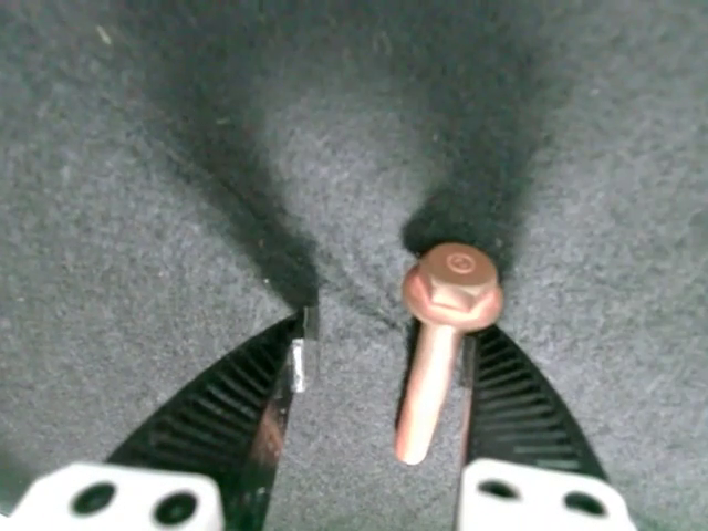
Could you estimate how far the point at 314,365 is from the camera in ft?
0.406

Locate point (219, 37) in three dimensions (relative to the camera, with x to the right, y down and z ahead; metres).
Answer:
(-0.020, -0.036, 0.083)

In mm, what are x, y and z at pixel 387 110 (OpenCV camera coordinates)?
(7, -25, 84)

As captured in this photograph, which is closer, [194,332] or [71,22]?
[71,22]

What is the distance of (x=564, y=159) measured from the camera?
0.088 metres

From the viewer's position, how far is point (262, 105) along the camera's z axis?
88 mm

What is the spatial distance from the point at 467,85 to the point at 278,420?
7.3 centimetres

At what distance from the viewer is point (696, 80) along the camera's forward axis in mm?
76

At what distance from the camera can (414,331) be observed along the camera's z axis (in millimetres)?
117

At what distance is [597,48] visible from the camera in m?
0.075

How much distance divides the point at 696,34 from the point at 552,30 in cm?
2.0

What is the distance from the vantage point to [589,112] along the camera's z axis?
82mm

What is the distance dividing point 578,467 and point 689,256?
4.6 centimetres

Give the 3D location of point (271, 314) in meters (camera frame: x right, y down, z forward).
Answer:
(-0.017, 0.013, 0.117)

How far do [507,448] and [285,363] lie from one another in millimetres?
47

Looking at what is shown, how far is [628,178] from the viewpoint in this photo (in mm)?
88

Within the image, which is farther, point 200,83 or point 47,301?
point 47,301

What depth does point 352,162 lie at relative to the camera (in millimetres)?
90

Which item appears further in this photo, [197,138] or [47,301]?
[47,301]

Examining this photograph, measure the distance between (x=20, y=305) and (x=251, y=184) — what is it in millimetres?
80
